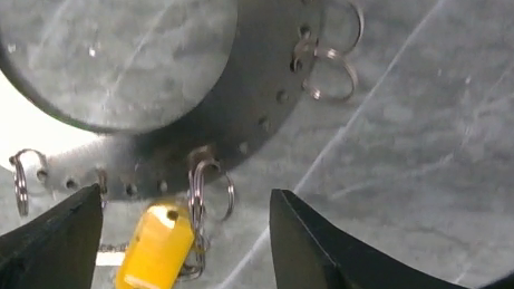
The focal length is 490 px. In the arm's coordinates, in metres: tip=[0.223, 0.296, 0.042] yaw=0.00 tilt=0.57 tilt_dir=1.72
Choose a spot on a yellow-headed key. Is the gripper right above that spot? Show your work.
Yellow-headed key: at (162, 241)
Going straight down, the gripper lands at: (197, 164)
Offset right in the picture ≈ -0.014 m
Offset up in the picture ≈ -0.030 m
Picture right, in the arm's axes = (cos(yaw), sin(yaw)) = (cos(0.00), sin(0.00)) = (1.000, 0.000)
Picture up, in the arm's axes = (-sin(yaw), cos(yaw)) = (0.000, 1.000)
Move = offset right × picture right + offset up × picture up = -0.014 × (1.000, 0.000) + (-0.030) × (0.000, 1.000) = (-0.014, -0.030) m
Goal = tip + move = (0.223, 0.296) + (-0.014, -0.030) = (0.209, 0.266) m
Length of the move = √((-0.014)² + (-0.030)²) = 0.033 m
Lined up (within 0.02 m)? 0.033 ≥ 0.02, so no
